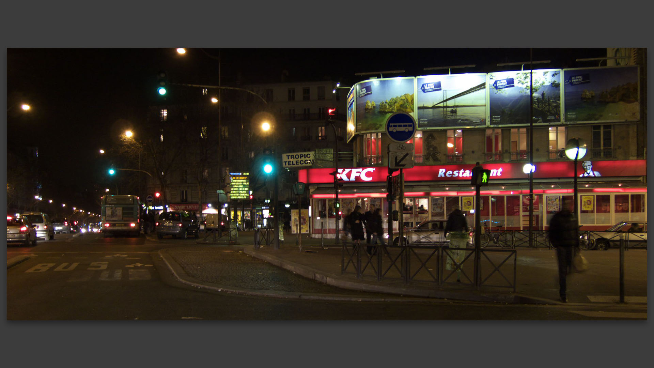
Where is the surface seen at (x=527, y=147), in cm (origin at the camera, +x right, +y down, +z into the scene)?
(1381, -250, 3275)

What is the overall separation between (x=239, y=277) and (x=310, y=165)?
8.45 meters

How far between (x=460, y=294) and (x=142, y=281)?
755 centimetres

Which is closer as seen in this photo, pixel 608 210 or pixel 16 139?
pixel 608 210

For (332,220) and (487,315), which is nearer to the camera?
(487,315)

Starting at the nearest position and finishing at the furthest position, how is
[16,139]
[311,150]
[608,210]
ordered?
[608,210] < [16,139] < [311,150]

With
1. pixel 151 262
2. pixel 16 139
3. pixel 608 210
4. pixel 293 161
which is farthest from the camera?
pixel 16 139

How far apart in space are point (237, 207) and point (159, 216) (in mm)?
28073

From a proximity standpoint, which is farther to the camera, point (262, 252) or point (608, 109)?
point (608, 109)

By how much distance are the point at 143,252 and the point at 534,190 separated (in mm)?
23412

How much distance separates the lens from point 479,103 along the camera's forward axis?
32.6m

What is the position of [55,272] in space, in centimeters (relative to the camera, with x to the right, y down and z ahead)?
(-768, 250, 1341)

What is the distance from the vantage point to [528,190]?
30.0 m

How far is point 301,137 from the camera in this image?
62594 millimetres

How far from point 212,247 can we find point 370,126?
15012mm

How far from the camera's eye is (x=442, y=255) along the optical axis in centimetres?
1012

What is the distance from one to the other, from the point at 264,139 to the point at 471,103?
1813 cm

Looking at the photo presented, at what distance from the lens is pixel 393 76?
37812 mm

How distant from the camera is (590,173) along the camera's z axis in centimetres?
3175

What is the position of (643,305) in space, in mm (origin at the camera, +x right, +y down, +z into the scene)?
(5934, 2267, 8898)

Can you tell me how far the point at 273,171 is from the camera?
65.2 ft

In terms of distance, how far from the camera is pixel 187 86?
55.3 ft

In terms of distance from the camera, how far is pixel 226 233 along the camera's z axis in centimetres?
3938
